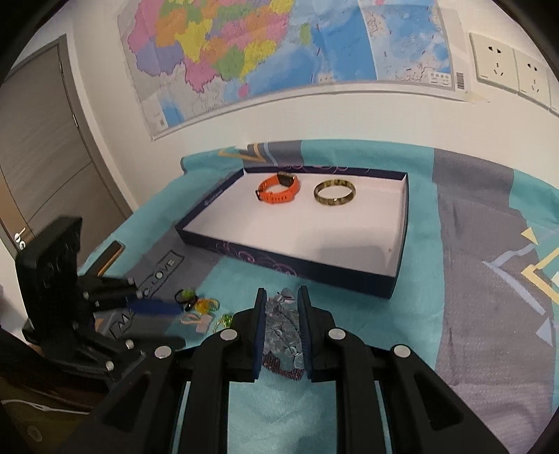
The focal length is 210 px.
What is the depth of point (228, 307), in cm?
20.7
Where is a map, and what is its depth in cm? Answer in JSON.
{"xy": [224, 62], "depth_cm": 33.7}
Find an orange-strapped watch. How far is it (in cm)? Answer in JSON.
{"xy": [284, 178], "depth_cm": 34.3}
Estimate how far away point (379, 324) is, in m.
0.153
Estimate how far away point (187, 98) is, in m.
0.453
